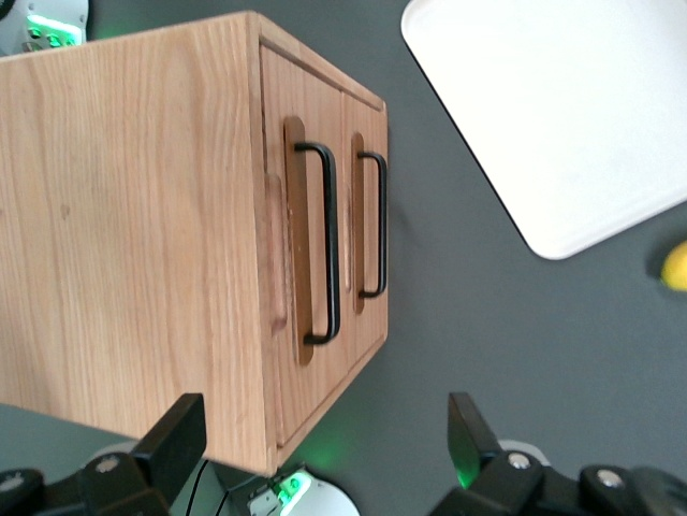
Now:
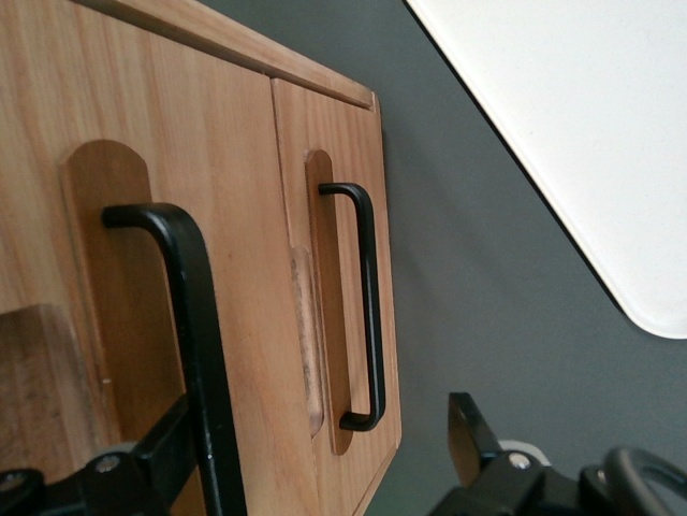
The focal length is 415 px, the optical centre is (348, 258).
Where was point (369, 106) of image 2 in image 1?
[381, 110]
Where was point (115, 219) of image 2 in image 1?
[299, 148]
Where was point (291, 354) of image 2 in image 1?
[340, 241]
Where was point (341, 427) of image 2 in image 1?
[359, 297]
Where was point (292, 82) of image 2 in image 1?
[348, 94]
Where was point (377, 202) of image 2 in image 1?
hidden
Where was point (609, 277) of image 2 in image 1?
[520, 223]
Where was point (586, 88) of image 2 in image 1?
[512, 109]
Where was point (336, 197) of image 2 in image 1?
[366, 160]
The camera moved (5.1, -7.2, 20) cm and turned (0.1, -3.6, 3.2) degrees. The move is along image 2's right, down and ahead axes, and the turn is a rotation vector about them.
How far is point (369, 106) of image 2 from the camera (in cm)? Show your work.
Same point in image 1: (381, 110)
Lens distortion: small
With the camera's turn undone = (381, 110) rotated by (-0.1, 3.6, -3.2) degrees = (399, 108)
Parallax in x = 399 - 369 = 30 px
Pixels from centre = 399 - 348 = 51 px
Depth = (focal length * move right - pixels from centre * move ahead) / parallax = (415 * 5.1 - 51 * 20) / 30 = (2116.5 - 1020) / 30 = 1096.5 / 30 = 36.5 cm
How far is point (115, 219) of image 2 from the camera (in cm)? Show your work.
Same point in image 1: (299, 148)
Lens distortion: small
With the camera's turn undone = (299, 148) rotated by (-0.1, 3.6, -3.2) degrees = (319, 152)
Parallax in x = 319 - 115 = 204 px
Pixels from centre = 319 - 348 = -29 px
Depth = (focal length * move right - pixels from centre * move ahead) / parallax = (415 * 5.1 - (-29) * 20) / 204 = (2116.5 - (-580)) / 204 = 2696.5 / 204 = 13.2 cm
